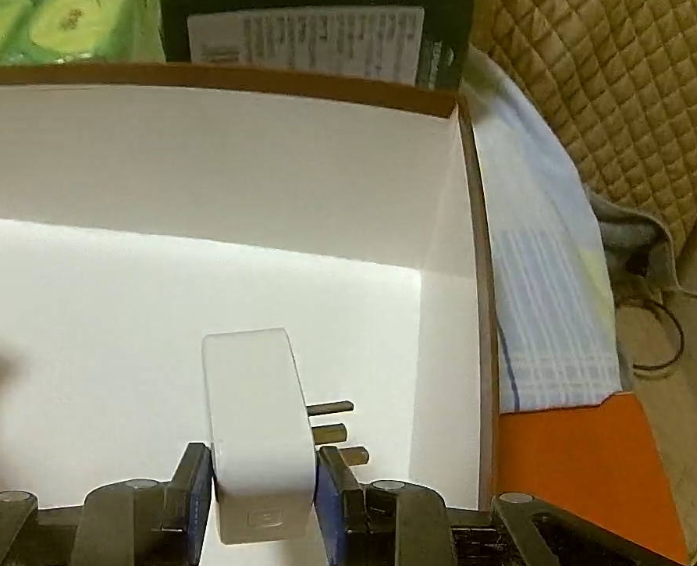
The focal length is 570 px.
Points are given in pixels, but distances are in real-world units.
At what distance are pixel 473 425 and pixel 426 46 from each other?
0.286 m

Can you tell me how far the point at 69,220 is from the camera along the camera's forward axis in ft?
1.082

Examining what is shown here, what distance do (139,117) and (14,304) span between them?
0.130 metres

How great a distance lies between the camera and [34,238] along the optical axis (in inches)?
12.86

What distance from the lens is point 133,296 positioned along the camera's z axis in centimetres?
30.4

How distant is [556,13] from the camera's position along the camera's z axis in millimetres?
516

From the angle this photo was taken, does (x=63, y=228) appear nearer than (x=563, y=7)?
Yes

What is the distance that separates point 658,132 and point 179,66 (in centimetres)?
59.3

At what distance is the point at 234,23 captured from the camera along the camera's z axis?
325 millimetres

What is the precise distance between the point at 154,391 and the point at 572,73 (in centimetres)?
51.8

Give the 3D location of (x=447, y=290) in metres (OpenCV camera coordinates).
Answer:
(0.042, 0.003, 0.245)

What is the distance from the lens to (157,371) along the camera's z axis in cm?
27.5

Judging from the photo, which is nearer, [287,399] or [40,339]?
[287,399]

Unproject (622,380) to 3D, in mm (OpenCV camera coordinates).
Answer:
(161, 53, 310)

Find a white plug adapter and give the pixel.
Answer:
(256,427)

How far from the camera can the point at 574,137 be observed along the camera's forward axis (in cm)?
62.2

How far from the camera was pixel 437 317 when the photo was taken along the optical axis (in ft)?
0.865

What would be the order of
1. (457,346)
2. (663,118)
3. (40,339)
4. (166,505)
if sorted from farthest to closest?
(663,118) → (40,339) → (457,346) → (166,505)
